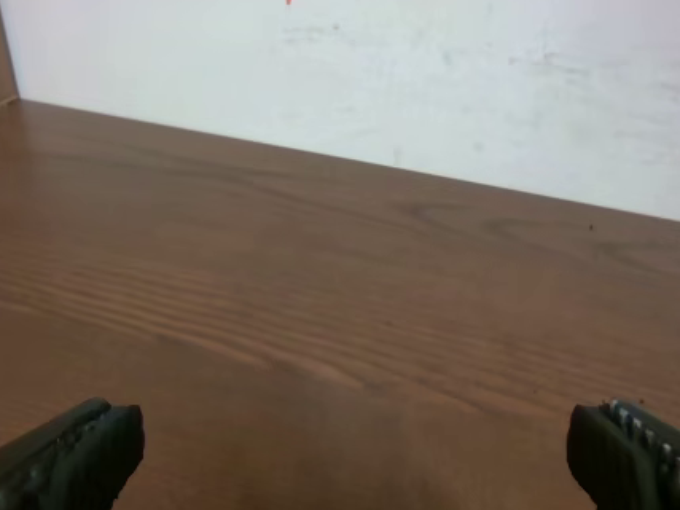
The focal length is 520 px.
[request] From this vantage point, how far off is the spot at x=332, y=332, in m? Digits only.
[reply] 0.364
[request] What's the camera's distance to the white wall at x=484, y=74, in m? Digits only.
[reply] 0.541
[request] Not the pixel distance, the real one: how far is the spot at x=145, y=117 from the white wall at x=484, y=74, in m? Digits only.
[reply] 0.412
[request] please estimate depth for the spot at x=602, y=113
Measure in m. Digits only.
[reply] 0.536
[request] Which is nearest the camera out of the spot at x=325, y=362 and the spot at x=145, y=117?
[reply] spot at x=325, y=362
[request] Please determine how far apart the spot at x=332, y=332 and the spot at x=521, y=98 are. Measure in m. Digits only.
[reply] 0.351
